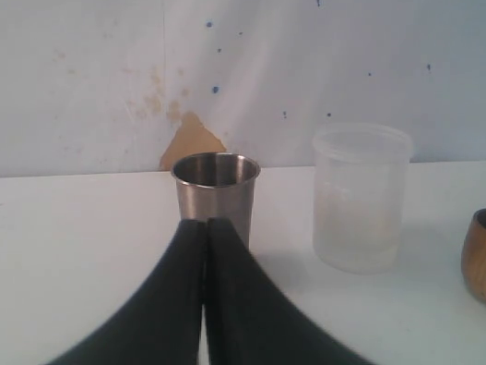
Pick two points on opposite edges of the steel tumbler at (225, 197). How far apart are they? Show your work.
Real span ≈ 7.3 cm
Opposite edges: (177, 189), (253, 202)
Apparent span = √((253 − 177)² + (202 − 189)²) = 77 px
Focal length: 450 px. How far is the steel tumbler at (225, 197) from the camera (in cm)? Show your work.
Distance = focal length × real span / apparent span = 450 × 7.3 / 77 = 42.7 cm
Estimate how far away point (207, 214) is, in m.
0.412
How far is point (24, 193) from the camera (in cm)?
66.8
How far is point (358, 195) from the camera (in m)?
0.444
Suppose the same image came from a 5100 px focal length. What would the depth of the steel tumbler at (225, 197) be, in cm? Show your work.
Distance = focal length × real span / apparent span = 5100 × 7.3 / 77 = 483.5 cm
